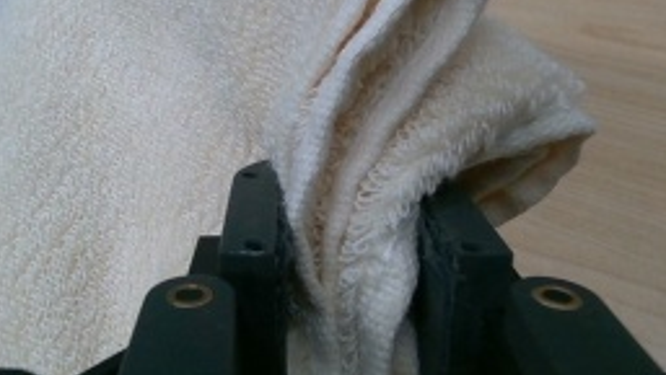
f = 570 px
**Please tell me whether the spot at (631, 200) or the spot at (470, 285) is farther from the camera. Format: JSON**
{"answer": "spot at (631, 200)"}

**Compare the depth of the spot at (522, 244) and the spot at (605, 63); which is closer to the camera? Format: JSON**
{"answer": "spot at (522, 244)"}

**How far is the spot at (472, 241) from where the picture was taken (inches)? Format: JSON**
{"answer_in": 2.9}

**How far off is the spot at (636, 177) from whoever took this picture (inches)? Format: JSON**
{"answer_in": 7.6}

